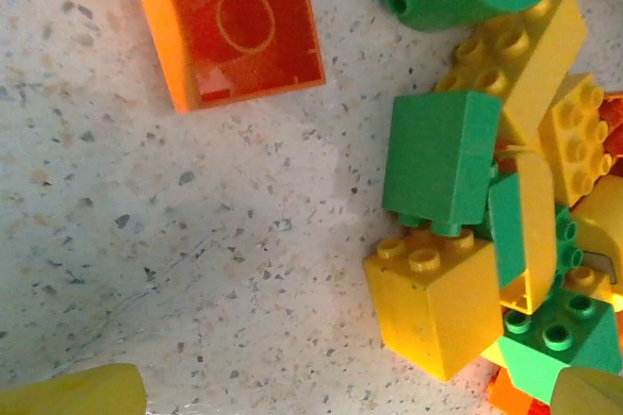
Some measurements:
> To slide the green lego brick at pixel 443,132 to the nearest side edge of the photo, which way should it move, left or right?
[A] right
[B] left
A
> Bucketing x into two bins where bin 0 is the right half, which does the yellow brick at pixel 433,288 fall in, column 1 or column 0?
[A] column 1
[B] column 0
B
